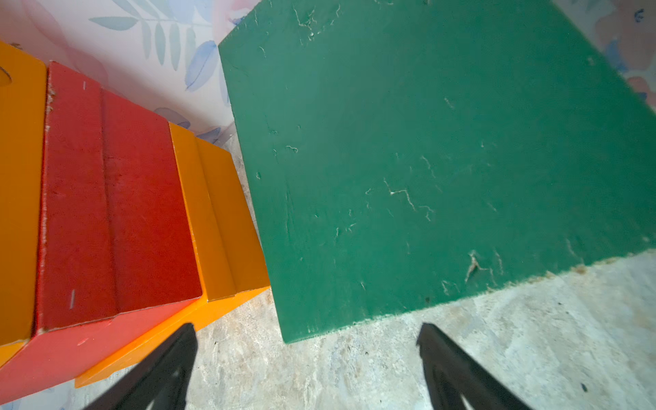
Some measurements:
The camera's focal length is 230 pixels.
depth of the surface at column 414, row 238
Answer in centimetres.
About 15.7 cm.
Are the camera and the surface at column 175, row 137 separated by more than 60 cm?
no
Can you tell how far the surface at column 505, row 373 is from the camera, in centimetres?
Its depth is about 21.1 cm.
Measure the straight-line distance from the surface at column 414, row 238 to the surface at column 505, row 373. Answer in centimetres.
It's about 17.3 cm.
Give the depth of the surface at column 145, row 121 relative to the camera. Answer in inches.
Looks like 11.5 in.
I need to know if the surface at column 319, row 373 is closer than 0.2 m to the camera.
no
